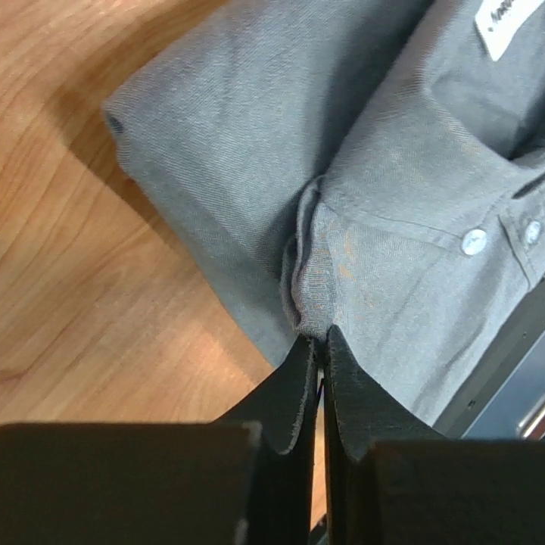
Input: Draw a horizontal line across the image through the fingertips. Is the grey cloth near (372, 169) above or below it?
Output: above
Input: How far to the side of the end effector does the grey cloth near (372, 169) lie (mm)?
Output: 15 mm to the right
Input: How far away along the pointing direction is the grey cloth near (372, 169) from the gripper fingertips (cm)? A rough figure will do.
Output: ~3 cm
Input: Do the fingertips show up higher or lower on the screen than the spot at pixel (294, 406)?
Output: higher
